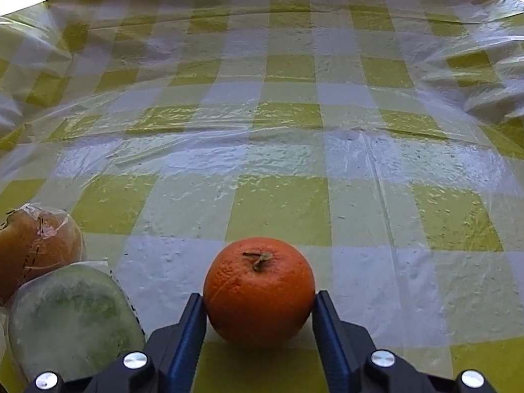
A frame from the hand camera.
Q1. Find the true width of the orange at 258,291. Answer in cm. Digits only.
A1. 4.1

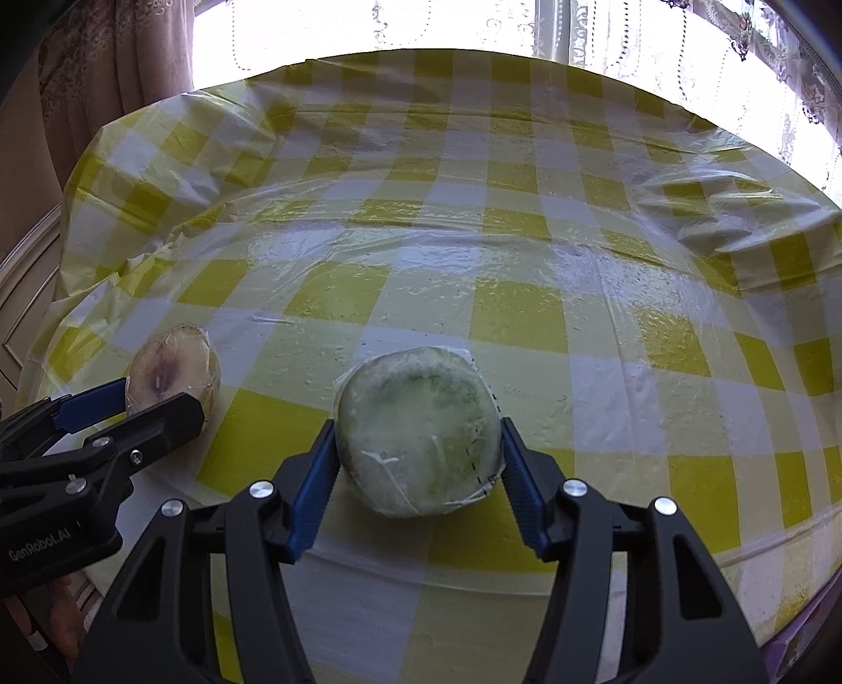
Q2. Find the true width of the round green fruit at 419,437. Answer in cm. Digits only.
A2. 5.6

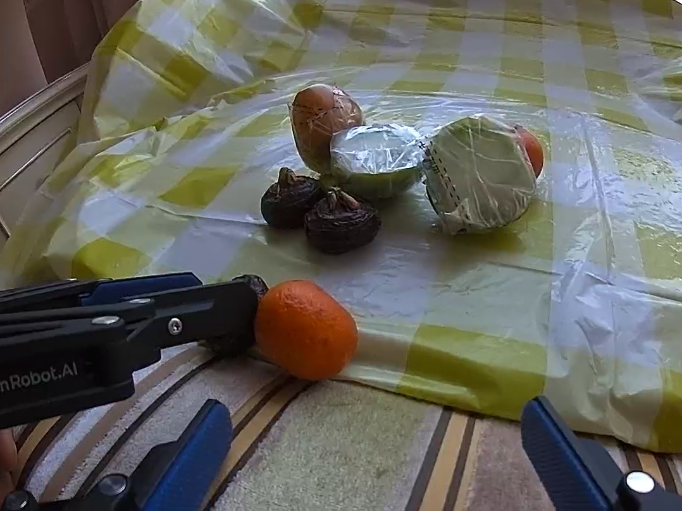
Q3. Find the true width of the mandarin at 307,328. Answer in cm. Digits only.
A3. 4.2

